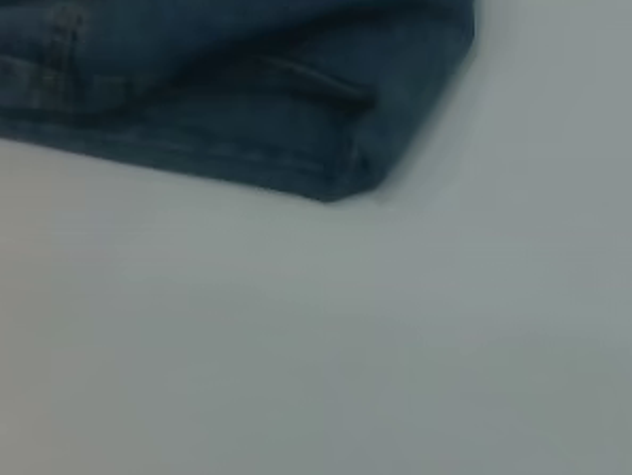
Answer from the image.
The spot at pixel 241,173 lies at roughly 55.3 centimetres from the camera.
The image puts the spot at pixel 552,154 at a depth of 54.3 centimetres.
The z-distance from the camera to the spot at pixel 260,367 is 50.3 centimetres.
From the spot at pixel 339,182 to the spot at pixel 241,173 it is 4.3 centimetres.
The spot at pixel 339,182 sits 53.8 centimetres from the camera.
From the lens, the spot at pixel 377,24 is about 56.0 centimetres away.
